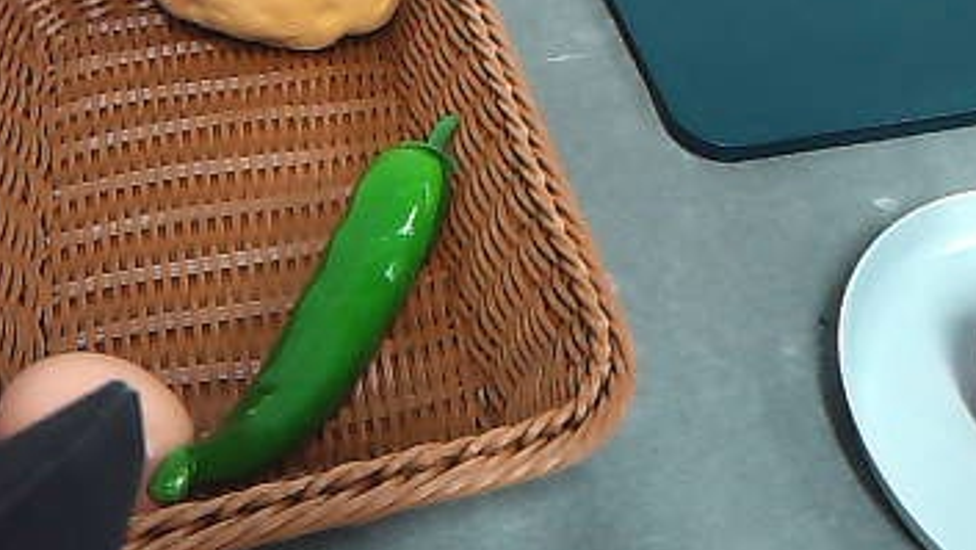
If the photo were mistakenly rotated 180 degrees and then flipped top-to-bottom, which side of centre would the plate located at x=938, y=399 be on, left or right? left
After rotating the frame by 180°, which direction from the egg located at x=56, y=380, left or right, would you look to find the green chili pepper located at x=338, y=305? left
If the green chili pepper located at x=338, y=305 switched sides relative to the gripper, would it end up on the camera's right? yes
Which way should a virtual pan shift the view, left or right, so that the plate located at x=938, y=399 drifts toward the centre? right
